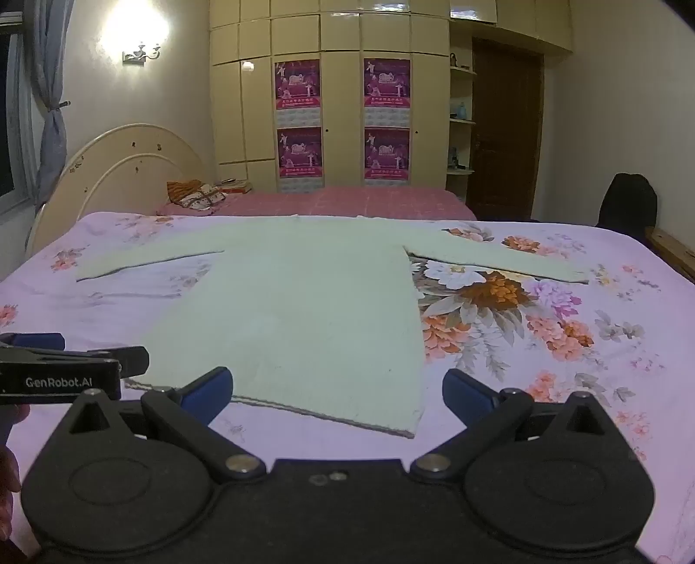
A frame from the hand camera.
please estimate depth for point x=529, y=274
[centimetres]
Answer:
53.3 cm from the camera.
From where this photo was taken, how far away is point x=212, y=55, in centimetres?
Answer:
It's about 222.4 cm away.
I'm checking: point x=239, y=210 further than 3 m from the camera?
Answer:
No.
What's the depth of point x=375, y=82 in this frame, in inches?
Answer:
About 92.3 in from the camera.
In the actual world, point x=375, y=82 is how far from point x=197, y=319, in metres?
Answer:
It's about 2.741 m.
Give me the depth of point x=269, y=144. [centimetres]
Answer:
Its depth is about 270.5 cm.
